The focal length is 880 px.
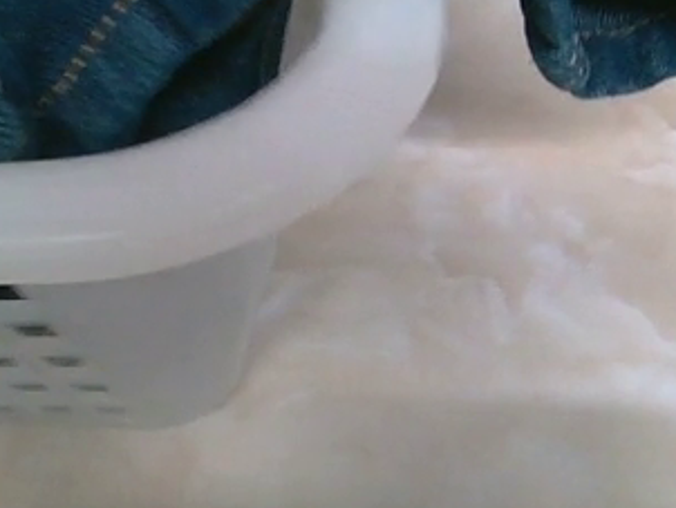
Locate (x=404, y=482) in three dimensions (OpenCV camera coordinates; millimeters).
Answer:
(13, 44, 173)

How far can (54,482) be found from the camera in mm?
175

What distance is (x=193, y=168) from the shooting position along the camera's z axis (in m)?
0.082

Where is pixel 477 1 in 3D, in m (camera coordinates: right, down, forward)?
(0.044, -0.080, 0.276)

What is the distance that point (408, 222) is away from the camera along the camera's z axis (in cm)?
21.7

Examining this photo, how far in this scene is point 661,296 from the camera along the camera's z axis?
200mm

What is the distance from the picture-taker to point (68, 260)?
79mm

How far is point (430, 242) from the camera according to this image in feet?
0.696

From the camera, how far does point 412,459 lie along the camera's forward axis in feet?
0.578

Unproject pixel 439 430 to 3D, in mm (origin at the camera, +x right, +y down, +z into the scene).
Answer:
(20, 36, 180)

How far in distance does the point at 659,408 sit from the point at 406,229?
0.230 ft

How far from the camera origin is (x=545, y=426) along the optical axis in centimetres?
18.0

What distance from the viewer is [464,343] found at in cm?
19.3

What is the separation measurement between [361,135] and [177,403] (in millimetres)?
96

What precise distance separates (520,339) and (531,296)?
0.012 meters

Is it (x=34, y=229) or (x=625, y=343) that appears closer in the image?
(x=34, y=229)

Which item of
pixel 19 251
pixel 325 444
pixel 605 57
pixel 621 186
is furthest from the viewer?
pixel 621 186

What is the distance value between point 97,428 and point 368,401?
2.21 inches

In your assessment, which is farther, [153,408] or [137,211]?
[153,408]

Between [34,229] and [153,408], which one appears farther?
[153,408]

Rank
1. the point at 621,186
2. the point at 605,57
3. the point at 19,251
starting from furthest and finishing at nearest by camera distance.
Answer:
1. the point at 621,186
2. the point at 605,57
3. the point at 19,251

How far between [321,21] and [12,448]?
0.420ft
